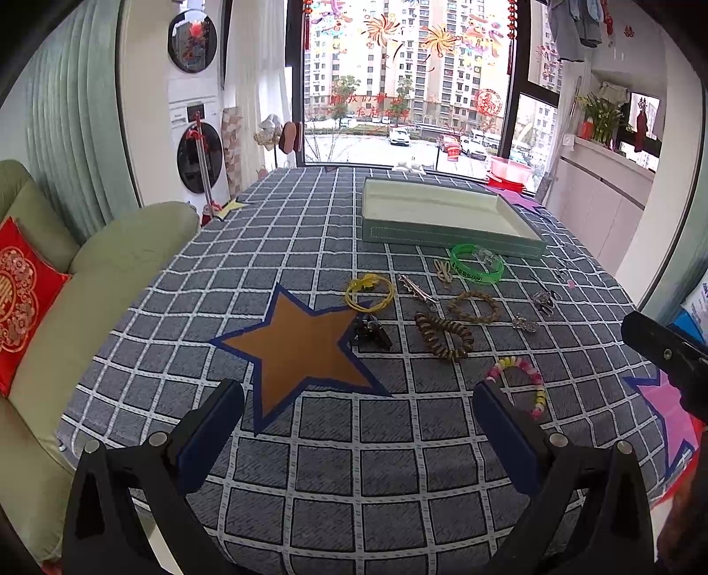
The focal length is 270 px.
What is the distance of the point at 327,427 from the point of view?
0.178m

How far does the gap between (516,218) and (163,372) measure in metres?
0.581

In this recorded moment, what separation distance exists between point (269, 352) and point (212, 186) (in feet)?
6.134

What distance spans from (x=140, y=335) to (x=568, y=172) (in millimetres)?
2549

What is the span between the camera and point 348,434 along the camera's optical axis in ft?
0.574

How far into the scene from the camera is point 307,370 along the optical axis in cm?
21.4

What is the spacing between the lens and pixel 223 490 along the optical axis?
13.2cm

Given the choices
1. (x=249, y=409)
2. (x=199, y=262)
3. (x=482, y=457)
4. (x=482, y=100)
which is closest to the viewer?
(x=482, y=457)

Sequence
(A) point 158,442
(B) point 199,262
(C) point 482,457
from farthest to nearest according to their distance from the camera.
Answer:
(B) point 199,262 → (C) point 482,457 → (A) point 158,442

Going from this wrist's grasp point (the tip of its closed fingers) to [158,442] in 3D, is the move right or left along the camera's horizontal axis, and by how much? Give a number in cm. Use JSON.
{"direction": "left", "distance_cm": 6.0}

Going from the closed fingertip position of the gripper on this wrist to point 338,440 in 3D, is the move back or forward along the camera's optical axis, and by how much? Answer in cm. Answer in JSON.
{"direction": "forward", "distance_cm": 4.1}

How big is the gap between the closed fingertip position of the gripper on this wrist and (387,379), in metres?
0.088

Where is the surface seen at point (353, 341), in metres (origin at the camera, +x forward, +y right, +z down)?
(0.239, -0.003, 0.035)

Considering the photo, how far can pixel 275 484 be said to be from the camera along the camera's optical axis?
0.142 m

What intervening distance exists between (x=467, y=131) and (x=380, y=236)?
2175mm

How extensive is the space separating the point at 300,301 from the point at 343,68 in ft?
7.390

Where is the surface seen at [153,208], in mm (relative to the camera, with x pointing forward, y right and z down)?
(615, -605, -279)

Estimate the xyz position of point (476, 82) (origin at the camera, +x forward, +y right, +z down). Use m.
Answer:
(1.497, 0.965, -1.770)

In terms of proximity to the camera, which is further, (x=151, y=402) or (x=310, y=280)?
(x=310, y=280)

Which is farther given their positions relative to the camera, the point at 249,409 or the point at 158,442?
the point at 249,409

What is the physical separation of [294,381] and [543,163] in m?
2.685

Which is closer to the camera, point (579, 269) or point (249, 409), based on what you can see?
point (249, 409)

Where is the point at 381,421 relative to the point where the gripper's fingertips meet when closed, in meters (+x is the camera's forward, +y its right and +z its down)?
(0.053, 0.018, 0.051)

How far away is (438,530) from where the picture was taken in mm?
122

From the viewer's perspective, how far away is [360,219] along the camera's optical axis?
16.70 inches

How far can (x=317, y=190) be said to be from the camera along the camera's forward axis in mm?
532

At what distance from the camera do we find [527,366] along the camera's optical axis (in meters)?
0.211
